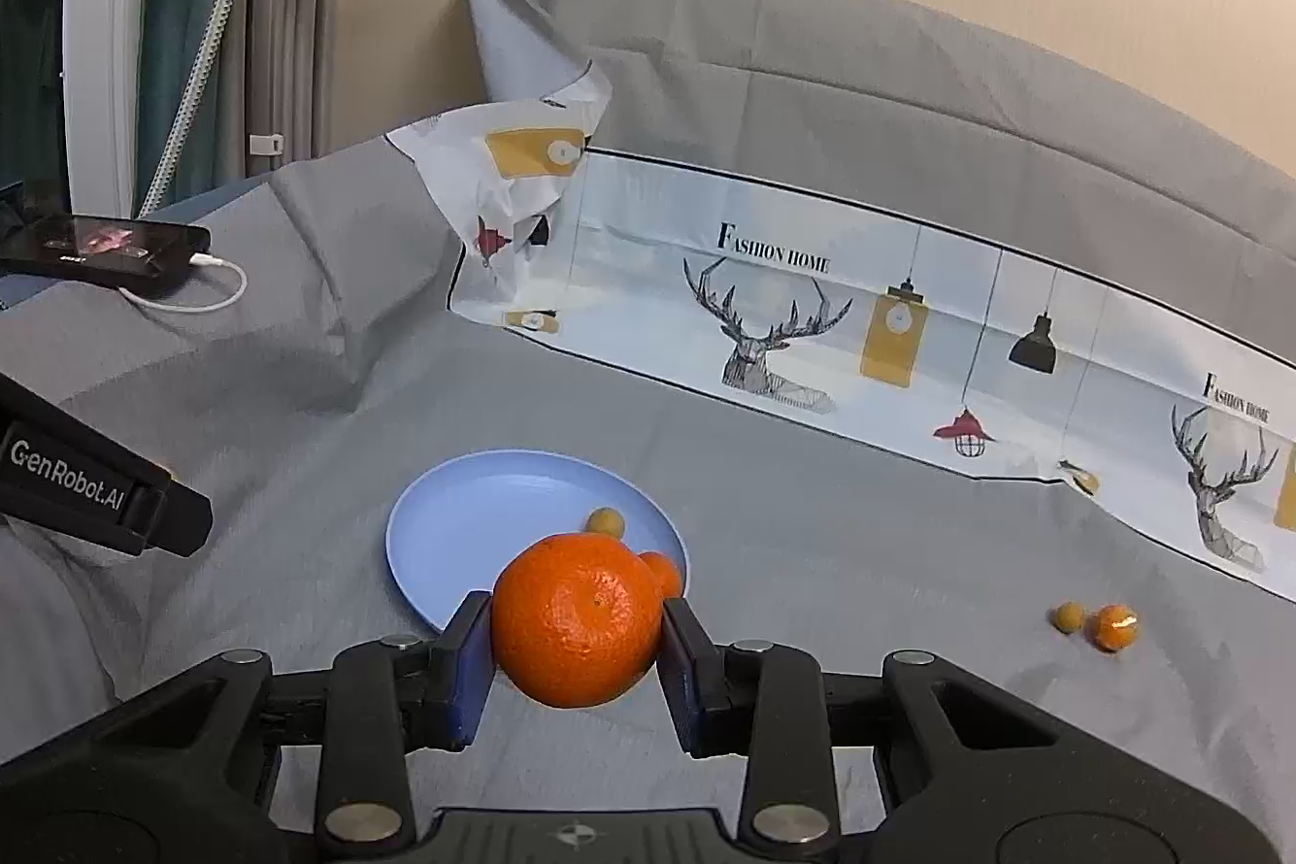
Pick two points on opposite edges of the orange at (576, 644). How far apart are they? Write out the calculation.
True size ≈ 3.2 cm
Opposite edges: (576, 534), (576, 707)
Size in pixels = 707 - 534 = 173 px
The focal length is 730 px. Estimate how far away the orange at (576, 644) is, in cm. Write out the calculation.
Depth = focal length * true size / size in pixels = 730 * 3.2 / 173 = 13.5 cm
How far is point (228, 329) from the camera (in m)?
0.418
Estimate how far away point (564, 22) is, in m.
0.735
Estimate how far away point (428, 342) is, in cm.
67.5
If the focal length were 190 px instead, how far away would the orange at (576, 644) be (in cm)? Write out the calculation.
Depth = focal length * true size / size in pixels = 190 * 3.2 / 173 = 3.5 cm
